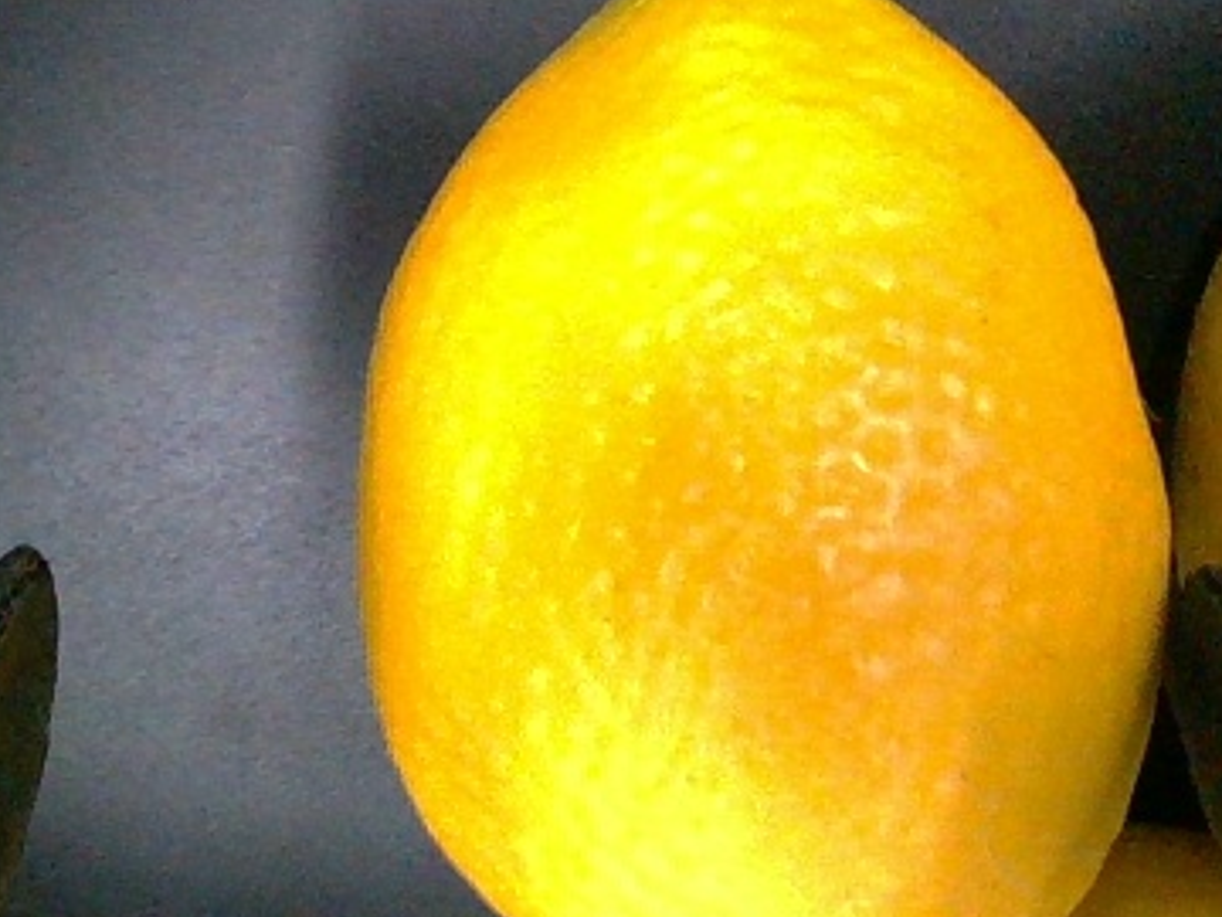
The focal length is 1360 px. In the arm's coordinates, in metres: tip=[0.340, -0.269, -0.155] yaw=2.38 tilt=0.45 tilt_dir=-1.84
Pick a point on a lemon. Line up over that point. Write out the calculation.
Lemon: pixel (772, 460)
Going straight down, the gripper lands at: (606, 608)
Error right in the image ≈ 0.012 m
Error up in the image ≈ 0.016 m
Image right, in the arm's axes = (cos(yaw), sin(yaw)) = (cos(2.38), sin(2.38)) = (-0.724, 0.690)
Image up, in the arm's axes = (-sin(yaw), cos(yaw)) = (-0.690, -0.724)
Move = error right · image right + error up · image up = 0.012 · (-0.724, 0.690) + 0.016 · (-0.690, -0.724) = (-0.020, -0.003) m
Target = tip + move = (0.340, -0.269) + (-0.020, -0.003) = (0.320, -0.272) m
Length of the move = √((-0.020)² + (-0.003)²) = 0.02022 m
Lined up to begin with (within 0.02 m)? 0.02022 ≥ 0.02, so no
